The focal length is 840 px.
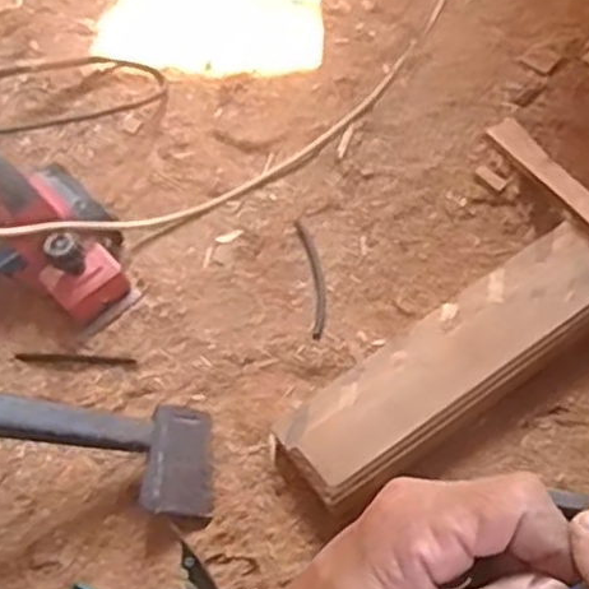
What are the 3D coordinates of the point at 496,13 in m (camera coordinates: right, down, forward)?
(0.293, -0.400, 1.236)

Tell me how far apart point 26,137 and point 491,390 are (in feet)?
2.287

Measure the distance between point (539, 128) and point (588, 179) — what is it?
10.3 centimetres

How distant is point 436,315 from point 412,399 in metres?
0.109

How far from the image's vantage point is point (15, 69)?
4.002 ft

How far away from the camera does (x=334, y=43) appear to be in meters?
1.236

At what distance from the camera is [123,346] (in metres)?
0.988

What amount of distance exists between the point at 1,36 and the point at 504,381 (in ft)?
2.819

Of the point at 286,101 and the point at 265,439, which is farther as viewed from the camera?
the point at 286,101

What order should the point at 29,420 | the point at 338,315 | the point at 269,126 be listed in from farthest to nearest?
the point at 269,126 → the point at 338,315 → the point at 29,420

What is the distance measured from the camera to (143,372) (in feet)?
3.151

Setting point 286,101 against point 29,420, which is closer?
point 29,420

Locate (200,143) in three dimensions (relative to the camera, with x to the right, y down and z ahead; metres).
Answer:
(-0.118, -0.192, 1.138)

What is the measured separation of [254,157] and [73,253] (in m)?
0.279

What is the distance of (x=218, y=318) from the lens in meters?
0.989

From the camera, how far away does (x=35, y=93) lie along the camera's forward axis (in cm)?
122.3

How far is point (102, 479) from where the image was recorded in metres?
0.895

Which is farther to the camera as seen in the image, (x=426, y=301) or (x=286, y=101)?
(x=286, y=101)

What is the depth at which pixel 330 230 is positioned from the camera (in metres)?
1.032

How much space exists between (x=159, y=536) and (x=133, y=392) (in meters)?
0.174

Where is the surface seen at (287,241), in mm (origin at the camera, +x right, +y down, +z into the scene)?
(-6, -61, 1027)

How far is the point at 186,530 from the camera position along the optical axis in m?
0.835

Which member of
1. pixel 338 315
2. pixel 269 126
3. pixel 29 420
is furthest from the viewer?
pixel 269 126
